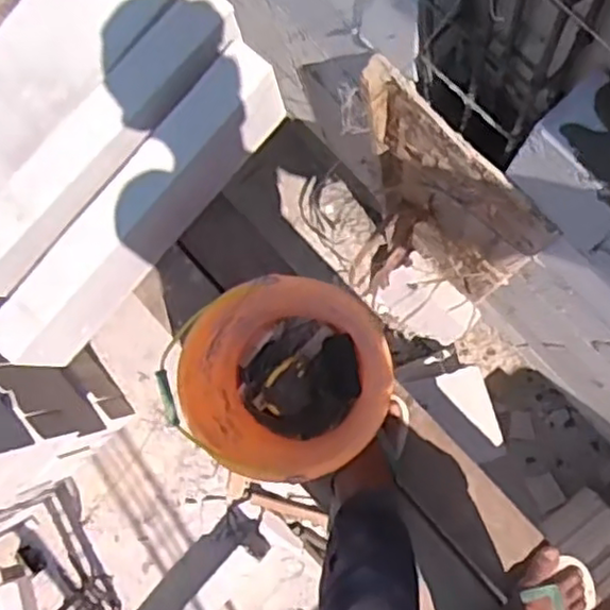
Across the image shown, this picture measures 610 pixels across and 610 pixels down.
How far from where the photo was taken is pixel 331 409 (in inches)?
46.44

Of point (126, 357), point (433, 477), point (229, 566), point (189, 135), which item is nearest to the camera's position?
point (189, 135)

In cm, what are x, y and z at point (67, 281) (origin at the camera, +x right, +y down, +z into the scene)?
(-36.5, -3.7, 109.2)

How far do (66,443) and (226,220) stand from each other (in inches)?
30.13

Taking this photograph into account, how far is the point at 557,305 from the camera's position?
1.177 m

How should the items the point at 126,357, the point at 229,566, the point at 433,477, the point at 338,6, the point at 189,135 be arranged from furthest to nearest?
the point at 126,357 → the point at 229,566 → the point at 433,477 → the point at 189,135 → the point at 338,6

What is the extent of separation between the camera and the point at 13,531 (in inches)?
81.39

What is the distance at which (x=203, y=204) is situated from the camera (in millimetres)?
1211

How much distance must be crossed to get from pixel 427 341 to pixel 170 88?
1110 mm

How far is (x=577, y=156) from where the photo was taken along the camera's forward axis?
0.641 meters

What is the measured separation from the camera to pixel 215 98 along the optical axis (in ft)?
3.524

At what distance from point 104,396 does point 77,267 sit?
974mm

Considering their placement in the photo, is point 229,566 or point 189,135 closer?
point 189,135

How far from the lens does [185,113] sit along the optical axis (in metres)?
1.094

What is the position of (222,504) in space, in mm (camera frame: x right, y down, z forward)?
(-232, 562, 2005)

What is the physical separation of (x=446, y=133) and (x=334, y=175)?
124.3 cm

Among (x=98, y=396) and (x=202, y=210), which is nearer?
(x=202, y=210)

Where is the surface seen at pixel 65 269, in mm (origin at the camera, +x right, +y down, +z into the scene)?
(-369, -55, 1094)

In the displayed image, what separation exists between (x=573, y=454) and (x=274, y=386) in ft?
3.791

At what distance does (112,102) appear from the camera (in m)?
1.082

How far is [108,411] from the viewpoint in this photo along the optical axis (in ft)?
6.339

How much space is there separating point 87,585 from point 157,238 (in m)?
1.301
